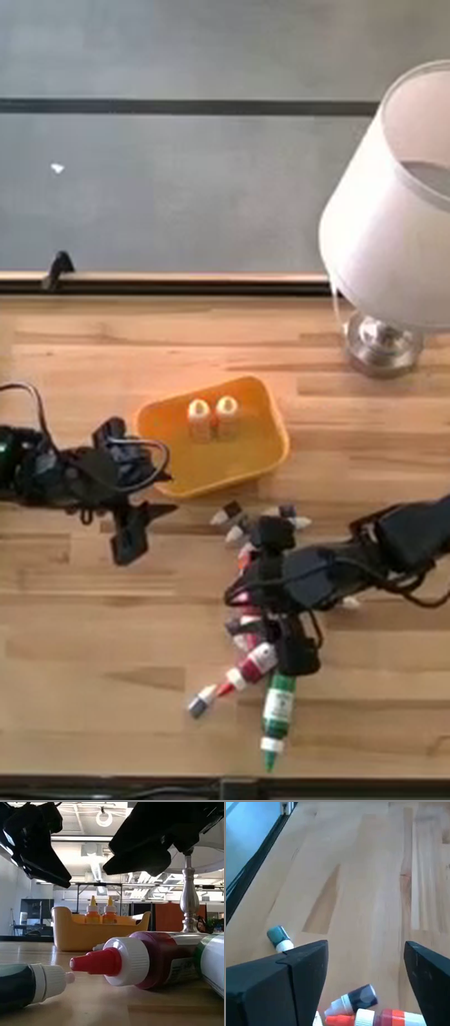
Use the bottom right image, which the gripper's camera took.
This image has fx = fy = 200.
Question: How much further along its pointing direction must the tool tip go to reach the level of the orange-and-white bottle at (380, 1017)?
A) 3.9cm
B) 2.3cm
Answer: B) 2.3cm

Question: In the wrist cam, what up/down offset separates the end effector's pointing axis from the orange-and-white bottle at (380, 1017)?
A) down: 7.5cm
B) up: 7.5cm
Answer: A) down: 7.5cm

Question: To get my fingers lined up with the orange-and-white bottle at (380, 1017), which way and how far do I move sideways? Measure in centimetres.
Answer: Right: 1.3cm

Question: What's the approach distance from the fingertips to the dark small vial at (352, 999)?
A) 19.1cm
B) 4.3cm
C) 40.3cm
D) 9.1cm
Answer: B) 4.3cm

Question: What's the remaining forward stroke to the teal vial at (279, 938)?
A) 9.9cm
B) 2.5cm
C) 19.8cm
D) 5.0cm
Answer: A) 9.9cm

